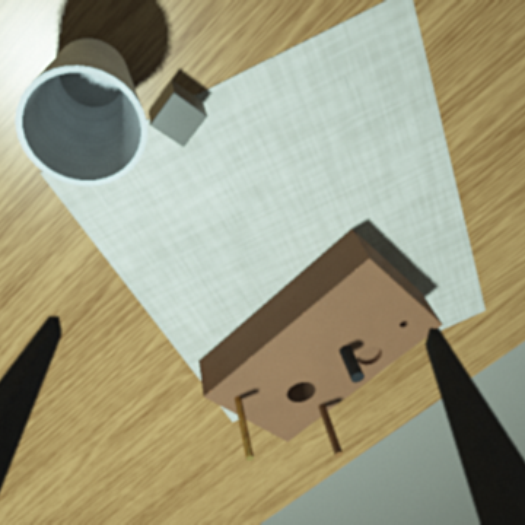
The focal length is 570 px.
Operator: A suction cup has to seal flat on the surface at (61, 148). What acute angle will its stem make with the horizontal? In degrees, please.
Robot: 6
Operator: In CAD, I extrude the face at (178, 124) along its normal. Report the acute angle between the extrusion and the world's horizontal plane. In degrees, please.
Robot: 90
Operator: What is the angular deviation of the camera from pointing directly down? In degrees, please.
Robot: 37
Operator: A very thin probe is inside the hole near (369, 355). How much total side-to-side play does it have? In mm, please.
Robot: 23
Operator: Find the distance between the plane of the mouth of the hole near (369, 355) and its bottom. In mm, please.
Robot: 6
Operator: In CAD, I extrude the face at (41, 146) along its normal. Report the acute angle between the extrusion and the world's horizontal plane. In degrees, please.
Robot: 6
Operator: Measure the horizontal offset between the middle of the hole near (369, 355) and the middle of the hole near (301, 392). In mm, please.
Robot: 70
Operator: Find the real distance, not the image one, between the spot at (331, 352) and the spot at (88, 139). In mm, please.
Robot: 270
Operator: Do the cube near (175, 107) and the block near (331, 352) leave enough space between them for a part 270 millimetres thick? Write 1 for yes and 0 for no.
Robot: 0
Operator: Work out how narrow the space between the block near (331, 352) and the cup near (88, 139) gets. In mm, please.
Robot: 201
